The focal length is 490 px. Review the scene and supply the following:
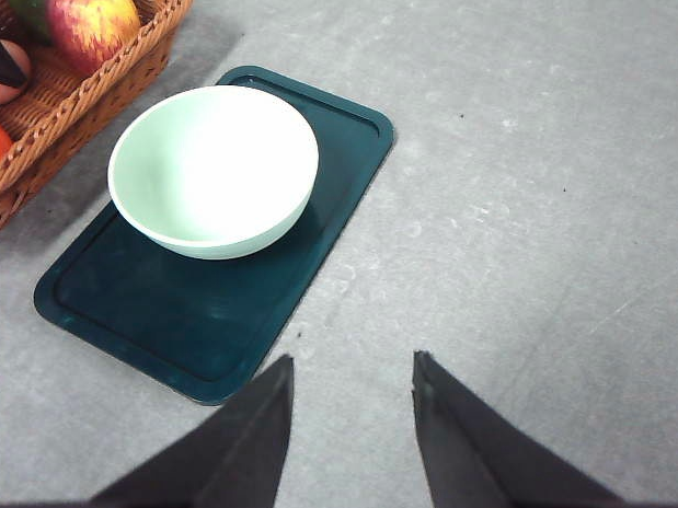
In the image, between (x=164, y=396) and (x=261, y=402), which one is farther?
(x=164, y=396)

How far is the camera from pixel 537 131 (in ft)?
1.377

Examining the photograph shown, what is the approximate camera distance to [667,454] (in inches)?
11.70

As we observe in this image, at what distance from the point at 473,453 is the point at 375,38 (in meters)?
0.462

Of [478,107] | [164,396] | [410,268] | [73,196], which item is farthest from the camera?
[478,107]

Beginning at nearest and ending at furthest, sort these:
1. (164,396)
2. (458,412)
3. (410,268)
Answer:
(458,412), (164,396), (410,268)

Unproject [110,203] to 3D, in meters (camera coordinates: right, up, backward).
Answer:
(-0.172, 0.038, -0.379)

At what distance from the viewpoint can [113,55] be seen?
0.394 m

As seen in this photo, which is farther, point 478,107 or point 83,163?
point 478,107

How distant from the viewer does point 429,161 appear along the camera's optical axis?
0.405 metres

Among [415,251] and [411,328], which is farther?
[415,251]

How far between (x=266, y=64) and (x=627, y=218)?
1.094ft

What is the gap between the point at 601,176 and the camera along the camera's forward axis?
1.303ft

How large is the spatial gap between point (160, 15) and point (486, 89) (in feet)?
0.920

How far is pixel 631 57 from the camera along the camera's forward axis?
0.464 meters

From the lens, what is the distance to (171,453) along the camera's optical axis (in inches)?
3.13

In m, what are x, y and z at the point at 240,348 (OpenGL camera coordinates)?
(-0.064, -0.062, -0.326)

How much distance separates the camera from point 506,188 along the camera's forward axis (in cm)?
39.1

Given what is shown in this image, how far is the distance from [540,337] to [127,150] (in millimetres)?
305

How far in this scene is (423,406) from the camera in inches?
4.26

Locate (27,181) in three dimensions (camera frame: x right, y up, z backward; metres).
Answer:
(-0.226, 0.053, -0.367)

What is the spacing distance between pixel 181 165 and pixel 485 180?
0.236 m

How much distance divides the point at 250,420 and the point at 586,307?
0.316 metres
